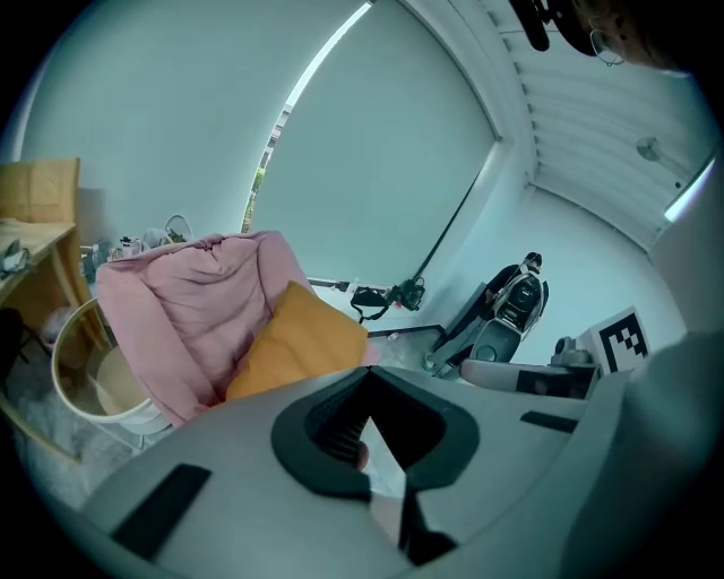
Tell me how much more distant the spot at pixel 437,369 is than the spot at pixel 412,186. Report lengths in mm. No need to be exact. The depth of the spot at pixel 437,369 exceeds that of the spot at pixel 412,186 by 489 millimetres.
So how far is the spot at pixel 341,355 from the spot at pixel 412,186? Report lengths in mm. No need to be exact. The spot at pixel 412,186 lies at a distance from the spot at pixel 341,355 of about 1278 millimetres.
Please tell me the depth of the spot at pixel 370,318 as seen from the camera. Report lengths in mm. No need to be exact. The camera is separated from the spot at pixel 370,318 by 1417 millimetres.
